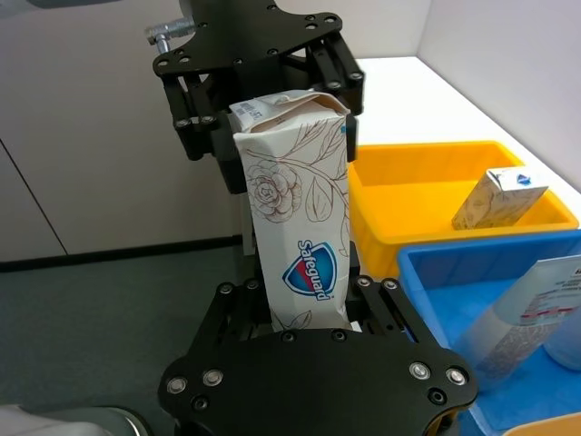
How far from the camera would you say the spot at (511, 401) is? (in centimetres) about 33.2 cm
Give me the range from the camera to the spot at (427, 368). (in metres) about 0.109 m
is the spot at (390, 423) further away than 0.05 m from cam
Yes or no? yes
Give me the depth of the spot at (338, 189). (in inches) about 4.8 in
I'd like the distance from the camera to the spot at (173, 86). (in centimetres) about 16.1 cm
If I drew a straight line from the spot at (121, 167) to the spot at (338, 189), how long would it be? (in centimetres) about 101.4 cm
